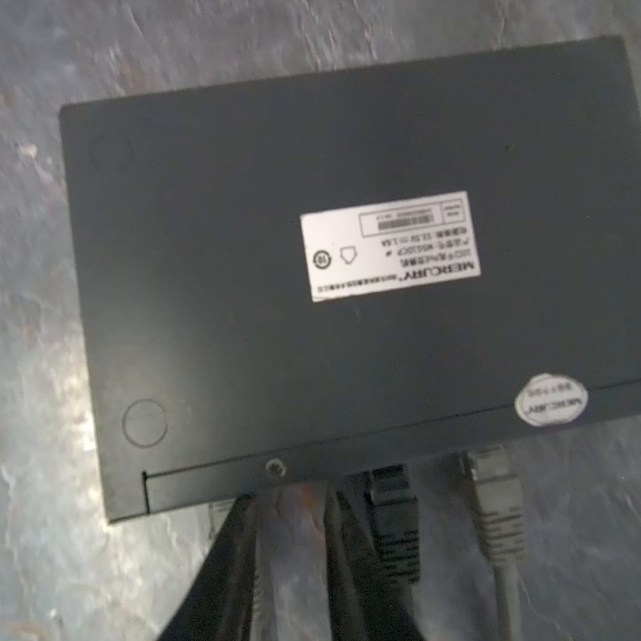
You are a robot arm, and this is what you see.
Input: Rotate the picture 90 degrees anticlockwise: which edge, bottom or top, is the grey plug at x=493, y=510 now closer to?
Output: Top.
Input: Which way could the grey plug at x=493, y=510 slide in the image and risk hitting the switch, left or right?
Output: Left.
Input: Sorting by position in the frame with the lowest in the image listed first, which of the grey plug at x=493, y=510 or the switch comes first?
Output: The grey plug.
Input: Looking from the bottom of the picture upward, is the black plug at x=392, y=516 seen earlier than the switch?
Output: Yes.
